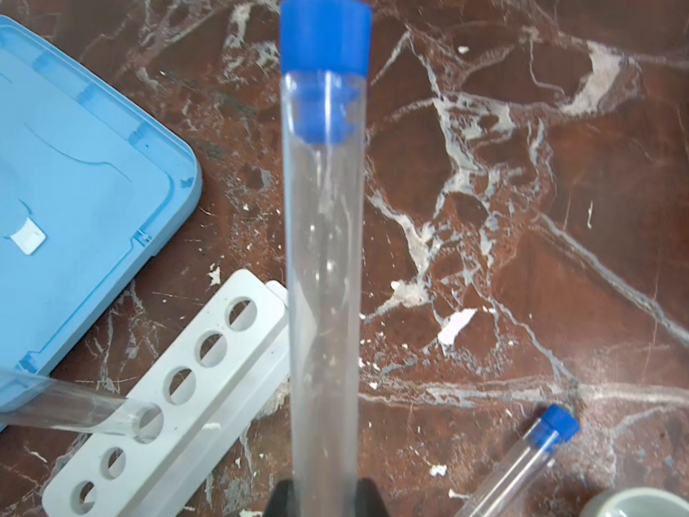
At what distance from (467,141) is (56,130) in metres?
0.331

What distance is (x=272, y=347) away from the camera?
8.62 inches

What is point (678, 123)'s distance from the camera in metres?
0.262

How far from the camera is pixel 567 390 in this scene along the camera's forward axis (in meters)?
0.209

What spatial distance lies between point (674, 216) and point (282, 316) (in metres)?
0.235

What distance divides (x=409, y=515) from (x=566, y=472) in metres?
0.081

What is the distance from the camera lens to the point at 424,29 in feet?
1.056

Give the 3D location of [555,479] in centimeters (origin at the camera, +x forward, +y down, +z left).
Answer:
(19.4, 10.4, -10.5)

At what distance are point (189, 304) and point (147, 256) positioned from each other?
0.145 feet

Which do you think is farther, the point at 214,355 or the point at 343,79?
the point at 214,355

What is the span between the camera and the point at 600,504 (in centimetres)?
16.0

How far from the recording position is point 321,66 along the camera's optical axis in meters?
0.064

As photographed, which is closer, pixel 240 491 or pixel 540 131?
pixel 240 491

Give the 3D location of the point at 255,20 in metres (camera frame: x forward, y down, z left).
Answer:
(0.352, -0.195, 0.079)

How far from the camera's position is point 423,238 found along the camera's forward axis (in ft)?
0.830

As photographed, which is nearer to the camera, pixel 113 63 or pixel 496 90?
pixel 496 90

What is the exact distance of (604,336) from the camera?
8.57 inches

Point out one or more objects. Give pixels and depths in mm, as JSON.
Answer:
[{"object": "blue-capped test tube", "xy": [325, 271], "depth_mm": 70}, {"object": "rack", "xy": [196, 392], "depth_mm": 182}]
